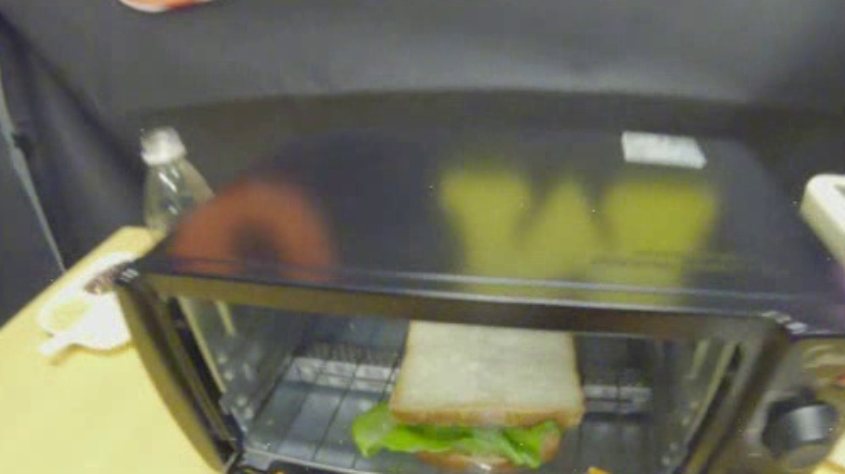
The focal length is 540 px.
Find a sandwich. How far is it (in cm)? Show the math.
Location: (481, 410)
Edges: (392, 391), (583, 405)
Size in the image = √((583 - 392)² + (405 - 391)²) = 192 px
Physical size ≈ 11.4 cm
Depth = focal length · physical size / size in the image = 540 · 11.4 / 192 = 32.1 cm
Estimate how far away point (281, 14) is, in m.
0.55
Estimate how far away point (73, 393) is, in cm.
43.7
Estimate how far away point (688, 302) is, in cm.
18.2
